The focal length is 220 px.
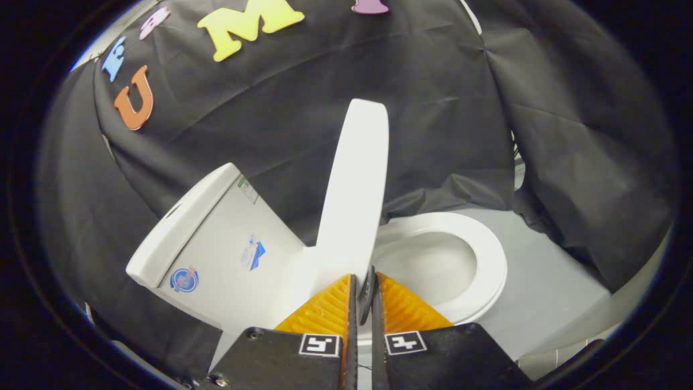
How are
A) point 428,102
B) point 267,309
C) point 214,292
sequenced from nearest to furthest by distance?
point 214,292 → point 267,309 → point 428,102

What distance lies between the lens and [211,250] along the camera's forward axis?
1.092ft

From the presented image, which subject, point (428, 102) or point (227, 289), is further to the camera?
point (428, 102)

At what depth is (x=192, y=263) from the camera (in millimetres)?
280

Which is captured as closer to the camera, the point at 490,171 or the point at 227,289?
the point at 227,289

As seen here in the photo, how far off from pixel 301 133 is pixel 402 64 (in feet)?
1.835

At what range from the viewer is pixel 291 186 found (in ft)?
3.524

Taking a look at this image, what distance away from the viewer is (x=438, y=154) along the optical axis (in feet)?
3.173

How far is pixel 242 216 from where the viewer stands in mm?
453

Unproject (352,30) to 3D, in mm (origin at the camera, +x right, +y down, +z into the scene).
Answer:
(10, -745, 604)

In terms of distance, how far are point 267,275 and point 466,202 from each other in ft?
3.312

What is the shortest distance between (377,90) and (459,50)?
0.414 meters

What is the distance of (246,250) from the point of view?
1.360 ft

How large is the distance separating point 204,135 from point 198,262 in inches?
31.74

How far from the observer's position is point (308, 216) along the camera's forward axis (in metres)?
1.219

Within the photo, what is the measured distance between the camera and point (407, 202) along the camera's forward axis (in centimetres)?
118.2

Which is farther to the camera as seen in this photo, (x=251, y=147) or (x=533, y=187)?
(x=251, y=147)

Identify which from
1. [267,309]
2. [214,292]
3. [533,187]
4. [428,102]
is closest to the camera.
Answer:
[214,292]

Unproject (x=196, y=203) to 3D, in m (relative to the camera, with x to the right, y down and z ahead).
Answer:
(-0.290, 0.020, 0.342)

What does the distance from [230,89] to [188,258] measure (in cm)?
80.3

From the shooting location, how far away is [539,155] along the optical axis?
0.492m

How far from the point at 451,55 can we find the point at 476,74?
0.137 m

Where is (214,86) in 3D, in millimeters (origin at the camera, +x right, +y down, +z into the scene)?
(-582, -531, 681)
